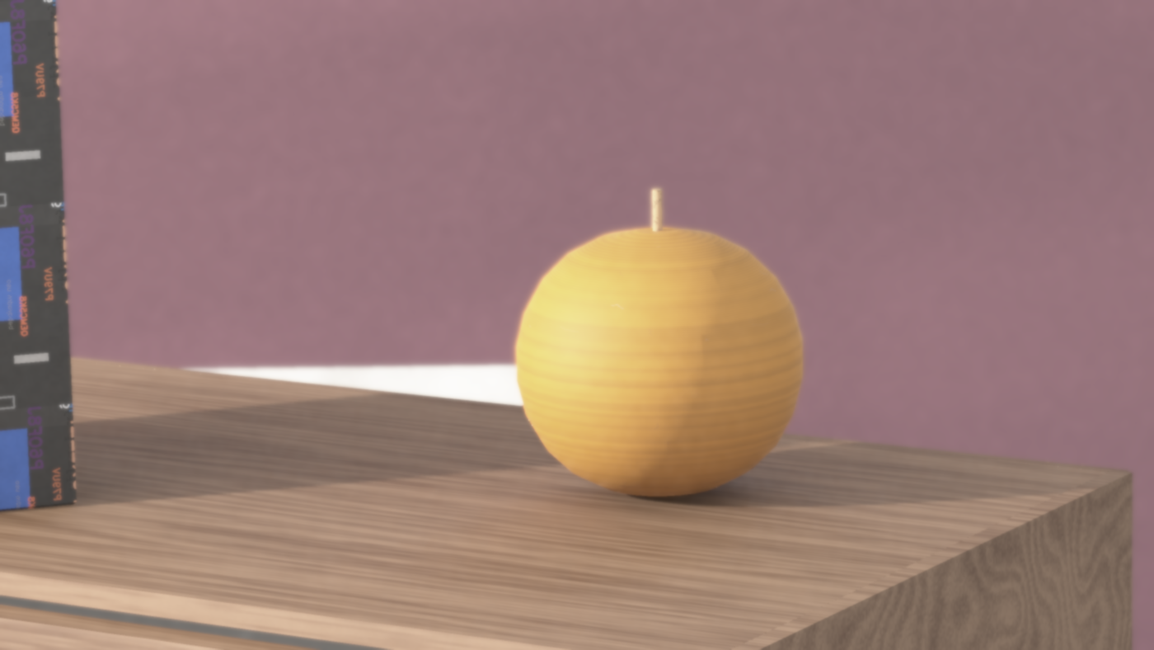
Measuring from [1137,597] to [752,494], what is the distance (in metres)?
4.314

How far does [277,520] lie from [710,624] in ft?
0.485

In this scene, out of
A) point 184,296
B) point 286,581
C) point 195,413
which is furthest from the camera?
point 184,296

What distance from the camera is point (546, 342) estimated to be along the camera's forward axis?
3.832 feet

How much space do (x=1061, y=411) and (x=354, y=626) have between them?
428.8 centimetres

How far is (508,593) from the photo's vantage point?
1.096m

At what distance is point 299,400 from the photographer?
51.59 inches

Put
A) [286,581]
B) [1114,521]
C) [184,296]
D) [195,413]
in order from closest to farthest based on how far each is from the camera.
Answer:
[286,581] < [1114,521] < [195,413] < [184,296]

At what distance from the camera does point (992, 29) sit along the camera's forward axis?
516.8 centimetres

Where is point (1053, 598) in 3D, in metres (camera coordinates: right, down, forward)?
(0.115, 0.066, 1.169)

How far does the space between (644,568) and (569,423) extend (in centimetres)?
6.1

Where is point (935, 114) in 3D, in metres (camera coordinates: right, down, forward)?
(0.380, -0.224, 5.124)

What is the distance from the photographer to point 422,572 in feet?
3.668

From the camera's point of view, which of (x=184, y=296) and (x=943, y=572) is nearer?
(x=943, y=572)

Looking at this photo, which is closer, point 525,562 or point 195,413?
point 525,562

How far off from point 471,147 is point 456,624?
3621mm

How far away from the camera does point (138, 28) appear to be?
4388mm

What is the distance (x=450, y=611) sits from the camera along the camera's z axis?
1081mm

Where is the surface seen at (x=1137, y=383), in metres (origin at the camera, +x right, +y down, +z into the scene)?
(0.628, 0.066, 5.405)

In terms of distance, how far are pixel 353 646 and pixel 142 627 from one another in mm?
228

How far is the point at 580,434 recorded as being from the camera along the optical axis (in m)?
1.165

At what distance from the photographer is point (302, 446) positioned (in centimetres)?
125.3
